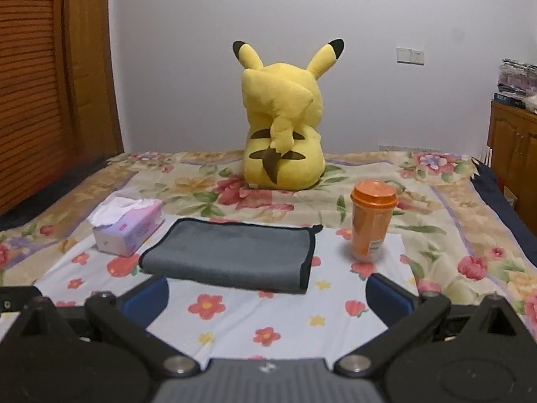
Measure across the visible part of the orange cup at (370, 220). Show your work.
Actual size ≈ 6.5 cm
Edge pixels: (352, 221), (390, 220)
Size in the image = sqrt((390 - 352)^2 + (221 - 220)^2) = 38 px
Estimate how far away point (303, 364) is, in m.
0.057
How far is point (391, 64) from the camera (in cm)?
152.0
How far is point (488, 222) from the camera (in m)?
0.638
